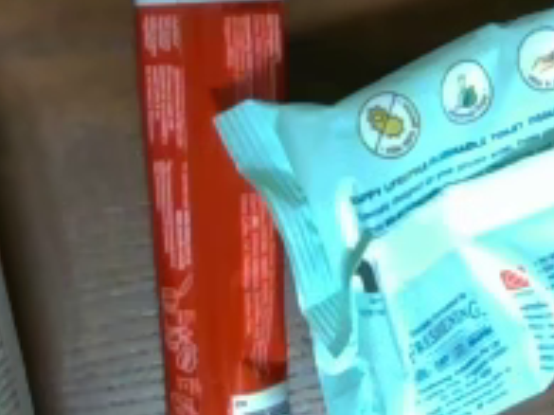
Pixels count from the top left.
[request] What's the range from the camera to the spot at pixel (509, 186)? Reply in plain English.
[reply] It's roughly 187 mm from the lens.
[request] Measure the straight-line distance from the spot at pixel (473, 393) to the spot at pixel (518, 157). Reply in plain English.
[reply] I get 50 mm.
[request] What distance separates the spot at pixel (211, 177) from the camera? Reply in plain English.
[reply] The depth is 192 mm.
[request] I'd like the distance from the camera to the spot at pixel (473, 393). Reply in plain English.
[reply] It's roughly 197 mm from the lens.
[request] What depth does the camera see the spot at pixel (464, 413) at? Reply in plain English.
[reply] About 198 mm.
